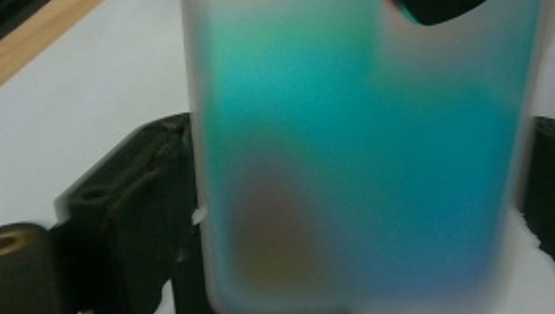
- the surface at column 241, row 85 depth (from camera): 8.6 centimetres
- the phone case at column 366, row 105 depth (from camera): 8.3 centimetres
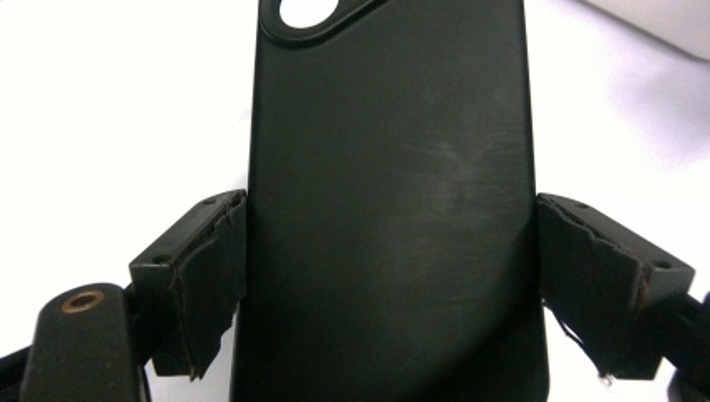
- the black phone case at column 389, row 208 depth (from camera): 8.3 centimetres
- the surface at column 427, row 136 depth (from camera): 8.5 centimetres
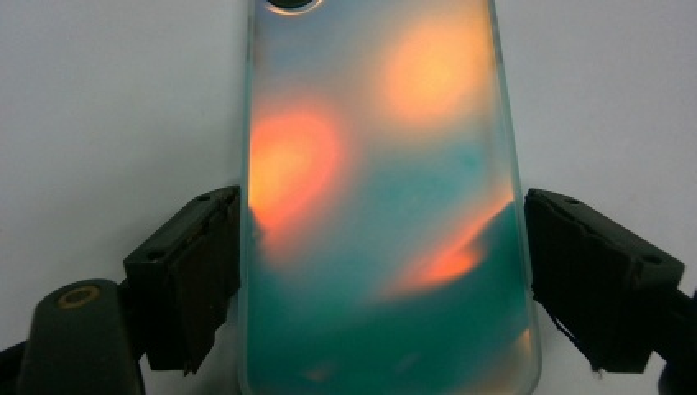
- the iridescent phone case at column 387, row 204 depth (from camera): 8.8 centimetres
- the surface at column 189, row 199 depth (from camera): 10.1 centimetres
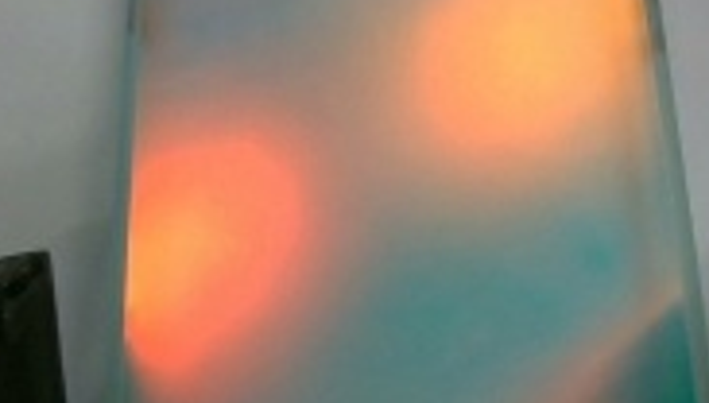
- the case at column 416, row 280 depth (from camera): 10.6 centimetres
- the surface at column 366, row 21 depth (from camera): 12.5 centimetres
